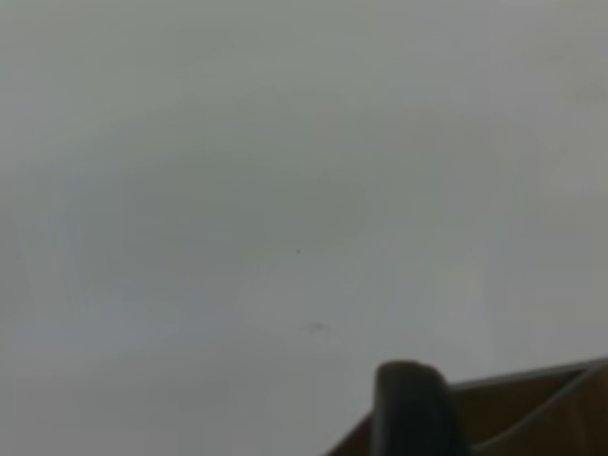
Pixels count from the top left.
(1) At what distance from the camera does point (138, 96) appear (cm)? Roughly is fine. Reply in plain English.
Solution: Point (138, 96) lies at roughly 52 cm from the camera.
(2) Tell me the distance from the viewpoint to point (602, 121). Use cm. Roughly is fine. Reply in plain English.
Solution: The depth of point (602, 121) is 53 cm.
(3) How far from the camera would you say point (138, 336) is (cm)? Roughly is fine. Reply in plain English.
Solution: In this image, the depth of point (138, 336) is roughly 48 cm.
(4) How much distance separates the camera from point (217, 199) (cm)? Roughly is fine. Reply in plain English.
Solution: The depth of point (217, 199) is 51 cm.
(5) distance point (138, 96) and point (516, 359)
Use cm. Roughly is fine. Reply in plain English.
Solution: The segment joining point (138, 96) and point (516, 359) has a length of 22 cm.
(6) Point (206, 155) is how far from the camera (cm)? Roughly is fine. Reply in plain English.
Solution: Seen from the camera, point (206, 155) lies at a depth of 51 cm.
